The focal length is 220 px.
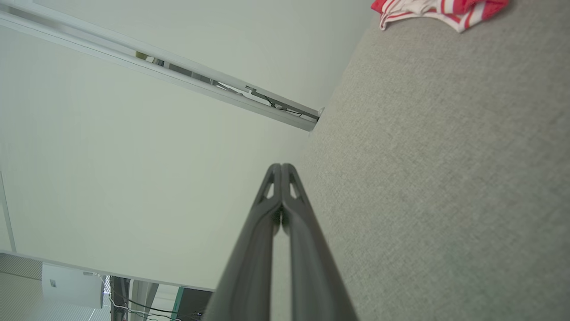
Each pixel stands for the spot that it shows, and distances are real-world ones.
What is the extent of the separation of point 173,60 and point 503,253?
30.28 inches

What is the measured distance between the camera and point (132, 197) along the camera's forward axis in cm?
85.5

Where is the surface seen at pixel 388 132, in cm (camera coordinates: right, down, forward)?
(9.9, -2.5, 20.5)

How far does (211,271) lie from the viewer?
1.129 m

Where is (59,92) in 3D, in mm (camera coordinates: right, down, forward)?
(-692, -206, 638)

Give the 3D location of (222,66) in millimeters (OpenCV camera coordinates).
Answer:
(-185, -282, 657)

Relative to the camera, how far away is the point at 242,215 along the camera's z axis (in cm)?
94.8

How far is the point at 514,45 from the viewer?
0.126m

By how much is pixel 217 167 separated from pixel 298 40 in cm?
51.4

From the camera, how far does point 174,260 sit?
3.468ft

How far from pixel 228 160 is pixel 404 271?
2.377 feet

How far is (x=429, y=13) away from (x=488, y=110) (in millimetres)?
124

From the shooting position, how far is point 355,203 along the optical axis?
8.59 inches

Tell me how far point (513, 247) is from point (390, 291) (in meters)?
0.084

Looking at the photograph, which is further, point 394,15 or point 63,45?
point 63,45

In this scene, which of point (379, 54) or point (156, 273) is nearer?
point (379, 54)

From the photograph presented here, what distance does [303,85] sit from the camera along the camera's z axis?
70.7cm

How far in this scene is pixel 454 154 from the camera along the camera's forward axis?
0.469 feet

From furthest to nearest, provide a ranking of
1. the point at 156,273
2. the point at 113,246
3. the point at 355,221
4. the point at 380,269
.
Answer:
the point at 156,273 → the point at 113,246 → the point at 355,221 → the point at 380,269

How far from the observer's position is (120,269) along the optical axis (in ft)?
3.452

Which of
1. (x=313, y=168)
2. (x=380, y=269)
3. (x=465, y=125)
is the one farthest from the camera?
(x=313, y=168)

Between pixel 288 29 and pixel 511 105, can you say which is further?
pixel 288 29

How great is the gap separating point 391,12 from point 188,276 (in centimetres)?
134.2
